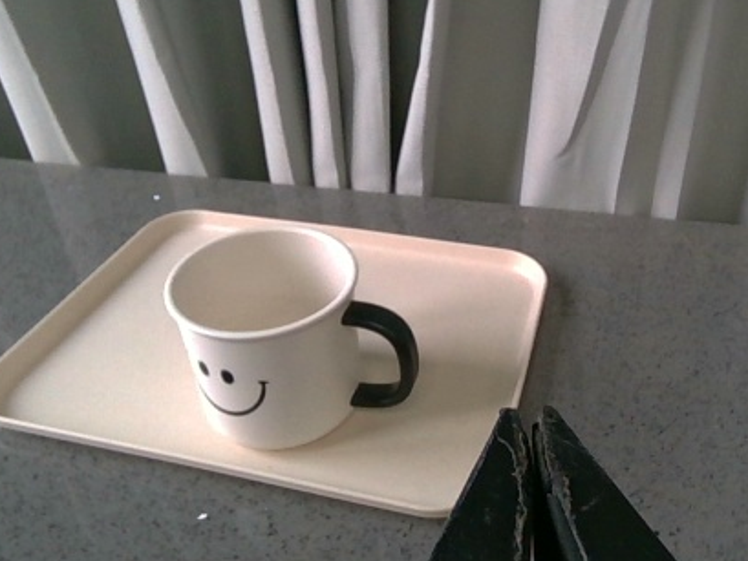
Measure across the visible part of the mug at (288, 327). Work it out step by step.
Real size ≈ 11.7 cm
Edge pixels: (248, 232), (332, 429)
Apparent size = √((332 − 248)² + (429 − 232)²) = 214 px
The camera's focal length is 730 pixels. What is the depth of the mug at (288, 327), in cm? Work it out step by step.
Depth = focal length × real size ÷ apparent size = 730 × 11.7 ÷ 214 = 39.9 cm
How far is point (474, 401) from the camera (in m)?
0.415
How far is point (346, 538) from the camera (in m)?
0.342
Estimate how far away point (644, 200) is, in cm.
57.6
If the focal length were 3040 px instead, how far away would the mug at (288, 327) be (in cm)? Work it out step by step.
Depth = focal length × real size ÷ apparent size = 3040 × 11.7 ÷ 214 = 166.2 cm
